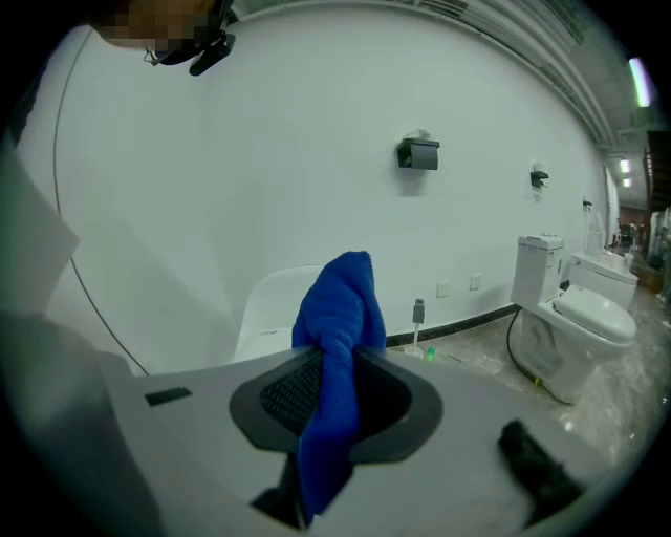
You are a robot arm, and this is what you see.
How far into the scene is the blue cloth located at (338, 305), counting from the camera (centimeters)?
I'd say 10.8 cm.
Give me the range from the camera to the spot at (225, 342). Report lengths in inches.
It's roughly 30.1 in from the lens.
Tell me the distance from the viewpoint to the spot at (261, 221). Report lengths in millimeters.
Maybe 727 mm.
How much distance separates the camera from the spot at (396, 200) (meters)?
About 0.703 m from the camera.
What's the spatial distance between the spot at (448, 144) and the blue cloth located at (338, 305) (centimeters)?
Roughly 103.3 cm in a straight line.
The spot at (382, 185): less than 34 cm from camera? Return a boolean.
False
